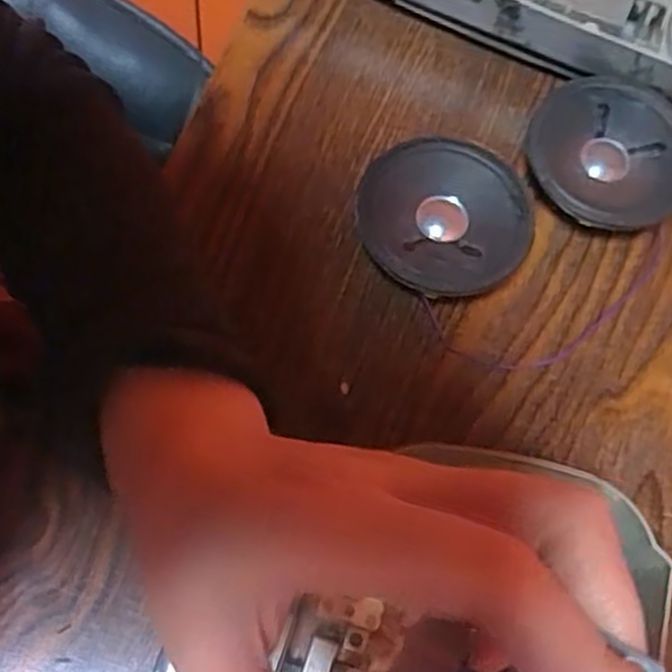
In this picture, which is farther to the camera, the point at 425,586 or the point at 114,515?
the point at 114,515

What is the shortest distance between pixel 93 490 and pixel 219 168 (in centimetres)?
15.6

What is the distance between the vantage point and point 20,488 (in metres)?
0.279

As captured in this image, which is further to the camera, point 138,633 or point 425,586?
point 138,633

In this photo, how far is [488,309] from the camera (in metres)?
0.320

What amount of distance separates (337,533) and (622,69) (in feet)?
0.927

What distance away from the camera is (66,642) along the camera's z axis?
0.251 m

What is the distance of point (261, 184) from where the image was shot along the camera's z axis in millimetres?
335

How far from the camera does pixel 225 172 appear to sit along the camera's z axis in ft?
1.100

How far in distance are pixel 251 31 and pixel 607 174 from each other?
0.591 ft

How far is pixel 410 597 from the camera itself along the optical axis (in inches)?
4.84

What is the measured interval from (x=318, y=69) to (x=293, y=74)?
0.044 ft

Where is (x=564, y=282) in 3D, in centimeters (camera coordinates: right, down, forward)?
(9.8, -2.2, 32.8)

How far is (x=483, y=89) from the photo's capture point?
0.363m

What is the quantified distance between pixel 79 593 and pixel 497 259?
211 mm

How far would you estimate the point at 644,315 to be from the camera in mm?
325

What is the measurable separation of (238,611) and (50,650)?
146 millimetres

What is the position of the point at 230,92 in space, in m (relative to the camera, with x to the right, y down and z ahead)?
(-0.052, -0.113, 0.351)

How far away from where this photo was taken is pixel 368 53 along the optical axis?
14.73 inches

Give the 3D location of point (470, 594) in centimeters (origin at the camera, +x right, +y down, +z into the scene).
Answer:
(2.2, 4.3, 11.8)
